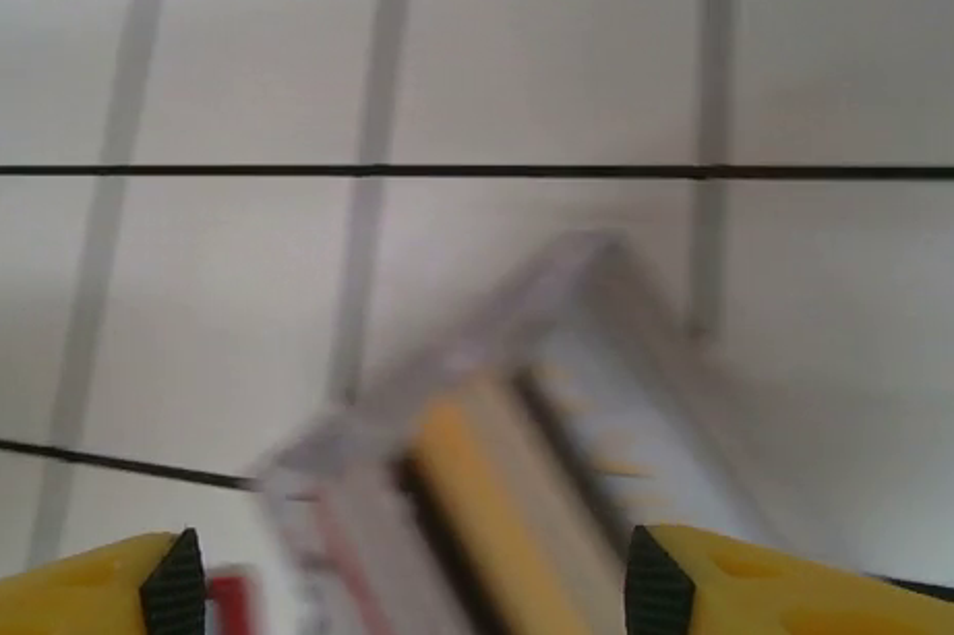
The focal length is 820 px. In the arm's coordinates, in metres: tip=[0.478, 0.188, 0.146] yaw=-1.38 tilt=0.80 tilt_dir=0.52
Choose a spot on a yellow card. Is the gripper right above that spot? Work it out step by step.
Yellow card: pixel (505, 565)
Spot straight below the gripper: (531, 545)
Offset right in the picture: about -0.006 m
Offset up in the picture: about -0.004 m
Picture right, in the arm's axes = (cos(yaw), sin(yaw)) = (cos(-1.38), sin(-1.38)) = (0.190, -0.982)
Picture up, in the arm's axes = (-sin(yaw), cos(yaw)) = (0.982, 0.190)
Move = offset right * picture right + offset up * picture up = -0.006 * (0.190, -0.982) + (-0.004) * (0.982, 0.190) = (-0.005, 0.005) m
New position = tip + move = (0.478, 0.188) + (-0.005, 0.005) = (0.473, 0.193) m
Length of the move = sqrt((-0.005)^2 + 0.005^2) = 0.007 m
Lined up (within 0.02 m)? 0.007 < 0.02, so yes
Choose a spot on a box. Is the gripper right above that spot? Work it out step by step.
Box: pixel (528, 470)
Spot straight below the gripper: (531, 545)
Offset right in the picture: about 0.001 m
Offset up in the picture: about 0.014 m
Picture right, in the arm's axes = (cos(yaw), sin(yaw)) = (cos(-1.38), sin(-1.38)) = (0.190, -0.982)
Picture up, in the arm's axes = (-sin(yaw), cos(yaw)) = (0.982, 0.190)
Move = offset right * picture right + offset up * picture up = 0.001 * (0.190, -0.982) + 0.014 * (0.982, 0.190) = (0.014, 0.002) m
New position = tip + move = (0.478, 0.188) + (0.014, 0.002) = (0.492, 0.190) m
Length of the move = sqrt(0.014^2 + 0.002^2) = 0.014 m
Lined up (within 0.02 m)? 0.014 < 0.02, so yes
